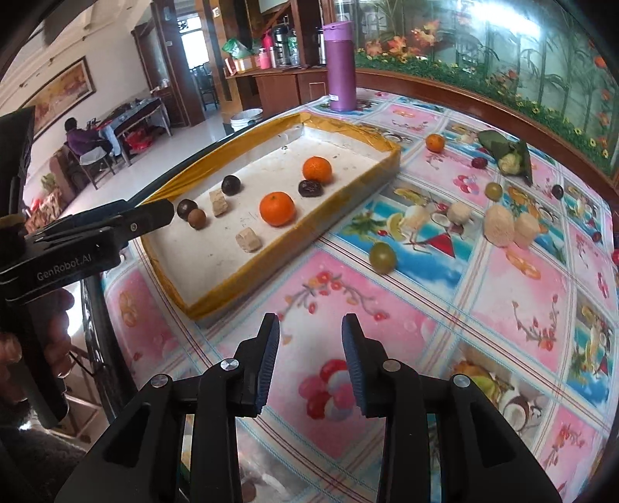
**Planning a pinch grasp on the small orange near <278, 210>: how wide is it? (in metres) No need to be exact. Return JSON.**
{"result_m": 0.03}

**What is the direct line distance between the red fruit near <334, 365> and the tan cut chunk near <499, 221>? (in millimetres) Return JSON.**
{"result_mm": 207}

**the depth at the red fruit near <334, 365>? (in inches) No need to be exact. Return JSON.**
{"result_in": 6}

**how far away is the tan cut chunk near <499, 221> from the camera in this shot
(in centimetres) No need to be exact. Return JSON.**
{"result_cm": 18}

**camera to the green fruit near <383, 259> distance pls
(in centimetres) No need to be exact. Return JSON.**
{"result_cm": 18}

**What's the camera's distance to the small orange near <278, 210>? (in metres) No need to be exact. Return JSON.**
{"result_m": 0.22}

